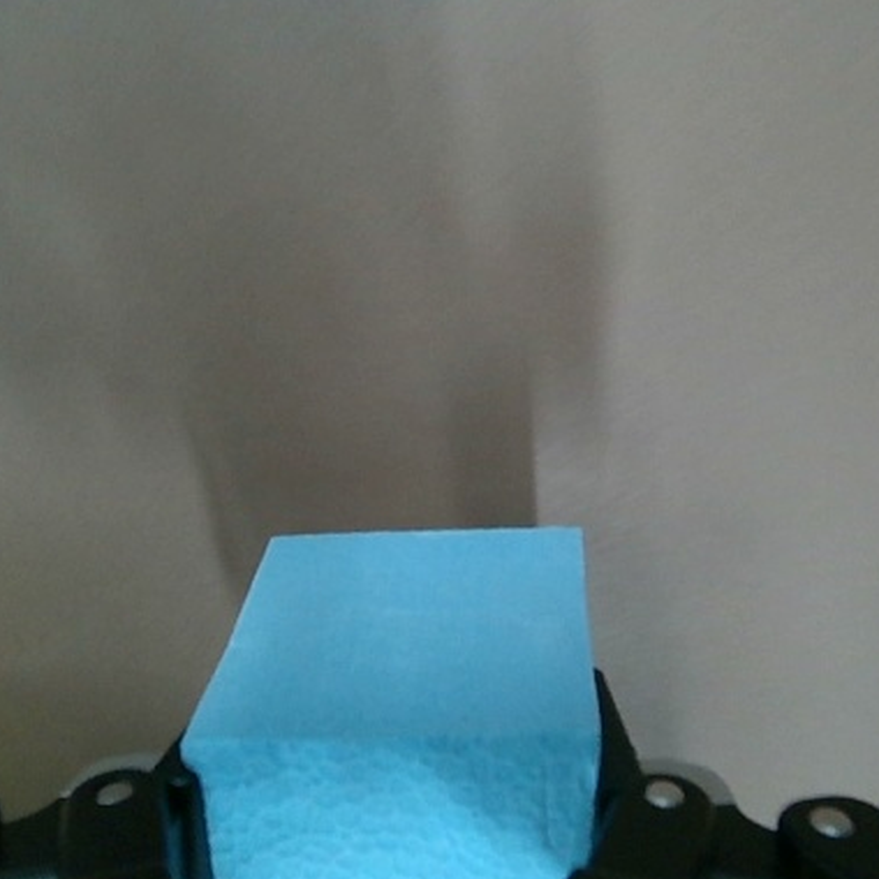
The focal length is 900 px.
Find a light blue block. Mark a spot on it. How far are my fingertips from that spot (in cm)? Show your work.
Where the fingertips would meet: pixel (416, 744), depth ≈ 16.4 cm
Light blue block: pixel (389, 743), depth ≈ 12.4 cm
Ahead = object depth - fingertip depth = 12.4 - 16.4 = -4.0 cm
Right of the fingertips ≈ -0.1 cm
Down from the fingertips ≈ -1.5 cm
Straight-line distance = √(ahead² + right² + down²) = √((-4.0)² + (-0.1)² + (-1.5)²) = 4.3 cm
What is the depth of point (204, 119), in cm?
17.5
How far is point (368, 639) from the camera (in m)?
0.14
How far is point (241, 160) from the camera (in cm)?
17.8
